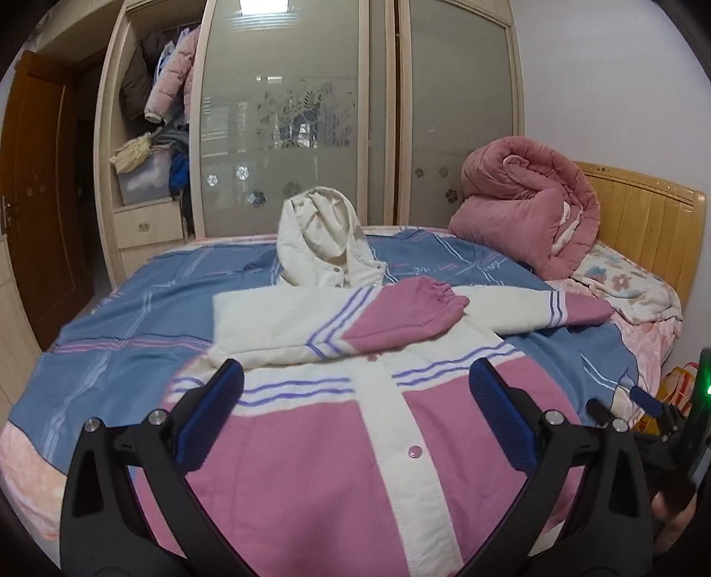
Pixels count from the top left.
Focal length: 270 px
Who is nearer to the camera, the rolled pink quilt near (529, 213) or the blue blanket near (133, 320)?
blue blanket
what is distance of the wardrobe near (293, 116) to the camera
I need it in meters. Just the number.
1.020
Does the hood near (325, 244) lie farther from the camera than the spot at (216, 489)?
yes
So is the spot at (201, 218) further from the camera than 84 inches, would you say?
no
